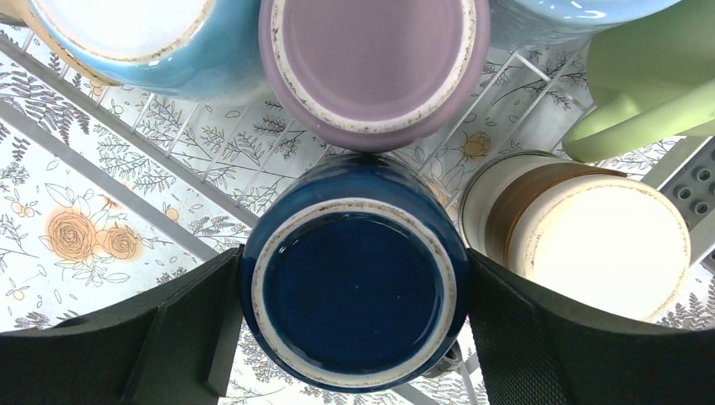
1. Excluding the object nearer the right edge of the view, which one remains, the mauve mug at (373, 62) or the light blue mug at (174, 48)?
the light blue mug
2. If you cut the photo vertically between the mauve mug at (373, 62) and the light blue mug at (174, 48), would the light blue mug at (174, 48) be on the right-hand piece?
no
